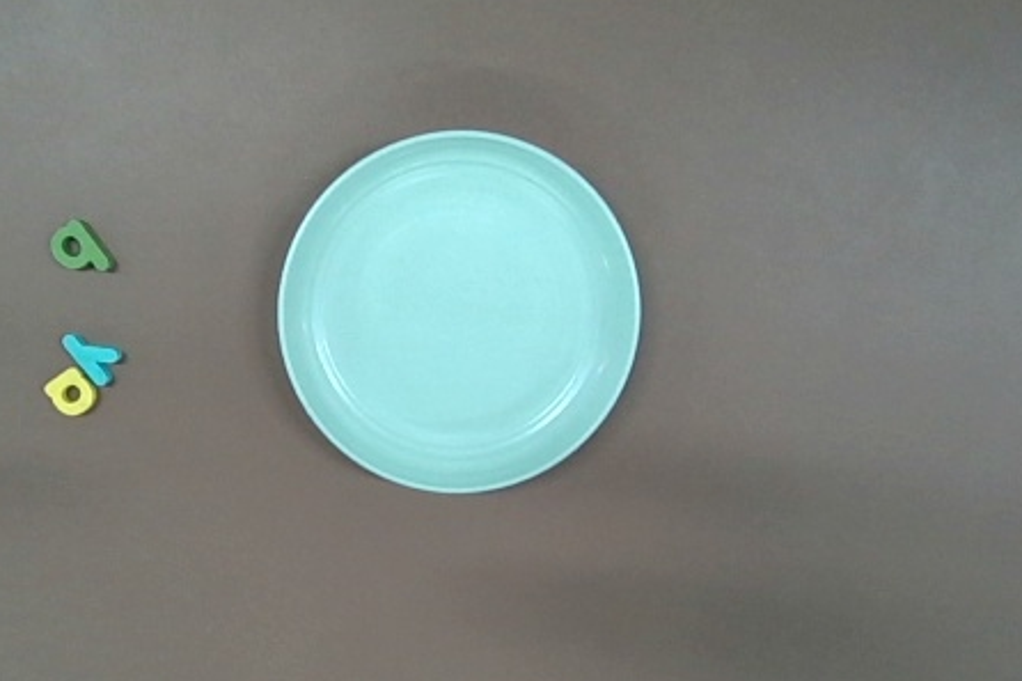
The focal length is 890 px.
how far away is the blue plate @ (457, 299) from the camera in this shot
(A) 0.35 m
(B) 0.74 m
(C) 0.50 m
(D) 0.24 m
C

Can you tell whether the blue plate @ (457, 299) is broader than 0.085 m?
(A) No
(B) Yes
B

